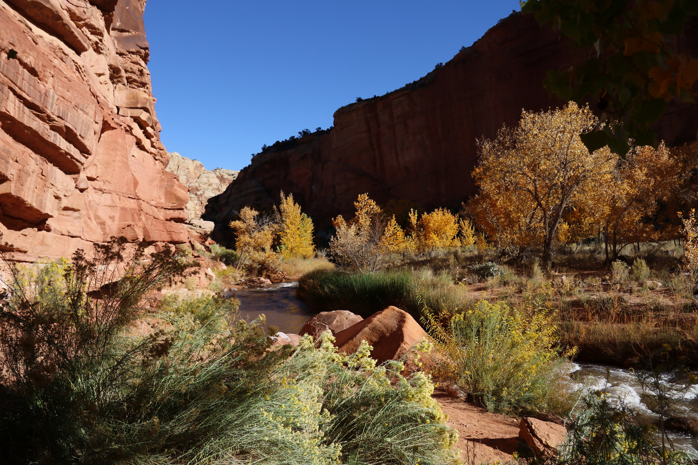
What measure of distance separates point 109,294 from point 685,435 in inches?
226

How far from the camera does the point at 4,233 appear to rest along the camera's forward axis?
237 inches

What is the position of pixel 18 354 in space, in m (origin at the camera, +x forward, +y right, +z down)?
(1.80, -1.66, 0.62)

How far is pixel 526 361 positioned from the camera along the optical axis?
4.11 metres

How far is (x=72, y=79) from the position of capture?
24.5ft

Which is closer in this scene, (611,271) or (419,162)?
(611,271)

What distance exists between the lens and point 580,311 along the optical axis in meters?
7.82

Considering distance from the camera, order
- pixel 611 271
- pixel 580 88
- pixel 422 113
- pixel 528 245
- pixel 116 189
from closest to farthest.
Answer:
1. pixel 580 88
2. pixel 116 189
3. pixel 611 271
4. pixel 528 245
5. pixel 422 113

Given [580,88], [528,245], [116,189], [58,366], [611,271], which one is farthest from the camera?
[528,245]

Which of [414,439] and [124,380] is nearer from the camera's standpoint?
[124,380]

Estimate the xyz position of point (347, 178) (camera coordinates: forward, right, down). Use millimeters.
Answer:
(49188, -263, -7422)

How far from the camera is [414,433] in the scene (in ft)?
8.16

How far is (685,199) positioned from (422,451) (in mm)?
20172

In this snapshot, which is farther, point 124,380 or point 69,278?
point 69,278

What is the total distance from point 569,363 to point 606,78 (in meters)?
5.08

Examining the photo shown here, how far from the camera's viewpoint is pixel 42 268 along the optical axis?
205 inches

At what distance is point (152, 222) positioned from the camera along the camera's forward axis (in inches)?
442

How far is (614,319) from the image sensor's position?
23.1ft

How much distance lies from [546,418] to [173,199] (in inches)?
476

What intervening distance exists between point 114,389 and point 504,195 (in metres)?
14.5

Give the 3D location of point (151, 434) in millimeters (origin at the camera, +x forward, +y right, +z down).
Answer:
(1526, -842, 860)

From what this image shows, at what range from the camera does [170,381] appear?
1897mm

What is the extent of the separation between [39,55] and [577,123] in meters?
14.2
